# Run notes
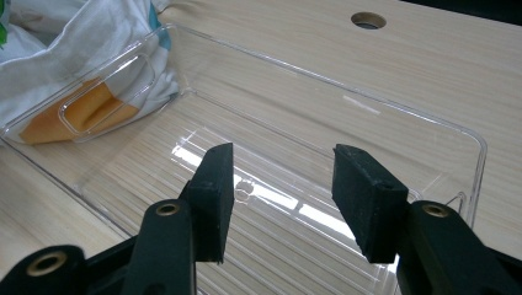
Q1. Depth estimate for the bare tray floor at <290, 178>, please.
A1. 0.232 m

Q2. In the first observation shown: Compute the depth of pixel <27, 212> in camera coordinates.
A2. 0.218 m

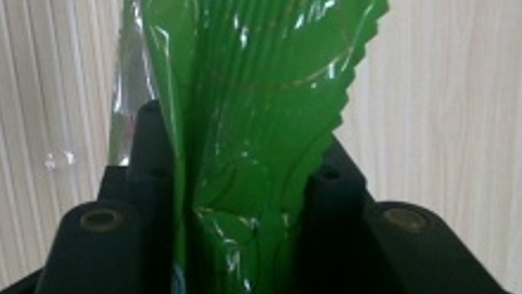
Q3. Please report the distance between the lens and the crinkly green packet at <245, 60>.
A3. 0.073 m

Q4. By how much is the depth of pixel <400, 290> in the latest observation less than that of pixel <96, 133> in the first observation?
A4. 0.190 m

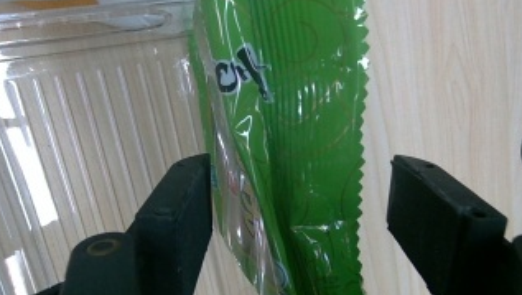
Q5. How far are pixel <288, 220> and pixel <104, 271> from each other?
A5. 0.037 m

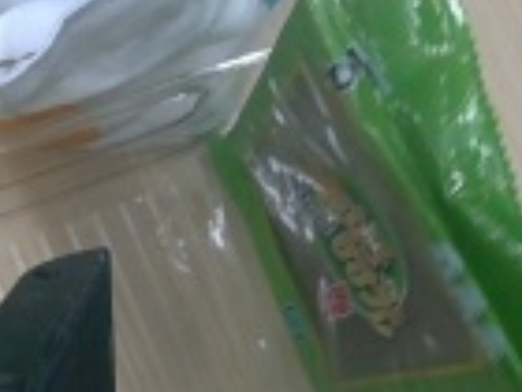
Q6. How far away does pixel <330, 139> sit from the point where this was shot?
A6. 0.201 m

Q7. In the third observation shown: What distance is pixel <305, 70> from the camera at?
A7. 0.072 m

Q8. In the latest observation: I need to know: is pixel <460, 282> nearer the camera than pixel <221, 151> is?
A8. Yes

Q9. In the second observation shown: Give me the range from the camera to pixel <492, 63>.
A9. 0.343 m

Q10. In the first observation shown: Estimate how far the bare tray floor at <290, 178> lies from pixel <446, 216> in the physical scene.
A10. 0.168 m

